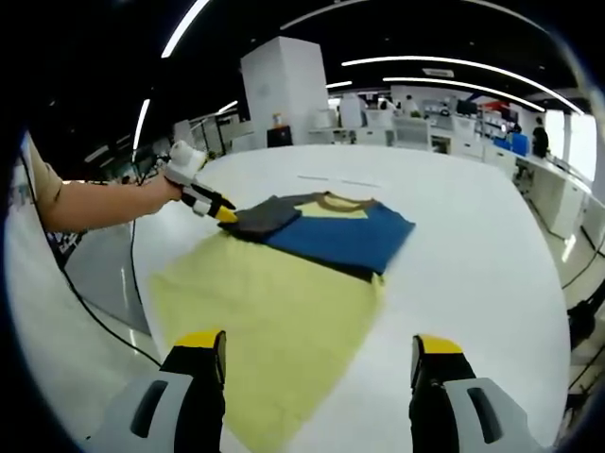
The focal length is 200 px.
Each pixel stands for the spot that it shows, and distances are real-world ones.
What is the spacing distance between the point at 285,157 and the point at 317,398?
1.06 meters

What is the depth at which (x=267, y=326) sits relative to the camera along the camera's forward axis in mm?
207

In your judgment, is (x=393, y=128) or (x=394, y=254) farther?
(x=393, y=128)

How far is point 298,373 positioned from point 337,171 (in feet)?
2.00

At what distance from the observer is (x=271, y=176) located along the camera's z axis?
706mm

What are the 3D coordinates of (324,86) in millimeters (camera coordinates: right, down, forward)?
(218, -2674, 2710)

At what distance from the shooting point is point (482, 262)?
0.22m

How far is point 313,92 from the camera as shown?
260.8cm

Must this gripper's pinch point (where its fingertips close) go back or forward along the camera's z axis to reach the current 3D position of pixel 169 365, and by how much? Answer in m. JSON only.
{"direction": "back", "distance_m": 0.071}

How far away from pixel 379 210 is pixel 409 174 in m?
0.29

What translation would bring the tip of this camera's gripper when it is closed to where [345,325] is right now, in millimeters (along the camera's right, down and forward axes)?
(24, 33, 67)

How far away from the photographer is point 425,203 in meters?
0.39

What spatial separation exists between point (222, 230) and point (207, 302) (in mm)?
209

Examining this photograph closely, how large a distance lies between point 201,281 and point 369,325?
0.843 ft

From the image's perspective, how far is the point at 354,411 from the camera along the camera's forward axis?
119mm

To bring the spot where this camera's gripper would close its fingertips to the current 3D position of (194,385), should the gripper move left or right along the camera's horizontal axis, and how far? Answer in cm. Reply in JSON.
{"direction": "left", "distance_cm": 5.5}

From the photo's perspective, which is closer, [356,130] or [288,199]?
[288,199]

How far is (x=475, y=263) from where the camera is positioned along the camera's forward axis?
0.723 ft

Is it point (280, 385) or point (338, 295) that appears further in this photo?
point (338, 295)

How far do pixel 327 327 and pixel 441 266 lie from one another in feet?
0.58

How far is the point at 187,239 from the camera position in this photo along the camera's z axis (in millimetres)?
422

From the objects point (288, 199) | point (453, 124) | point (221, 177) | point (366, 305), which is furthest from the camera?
point (453, 124)

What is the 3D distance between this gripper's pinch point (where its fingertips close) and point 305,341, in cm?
7.6

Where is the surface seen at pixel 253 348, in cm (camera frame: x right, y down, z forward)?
(-6.1, 11.4, 18.3)

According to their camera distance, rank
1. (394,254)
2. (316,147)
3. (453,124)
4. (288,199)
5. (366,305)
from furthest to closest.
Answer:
1. (453,124)
2. (316,147)
3. (288,199)
4. (394,254)
5. (366,305)

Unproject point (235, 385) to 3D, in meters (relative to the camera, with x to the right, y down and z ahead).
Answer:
(-0.074, 0.141, 0.147)

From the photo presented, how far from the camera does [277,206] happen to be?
456 mm
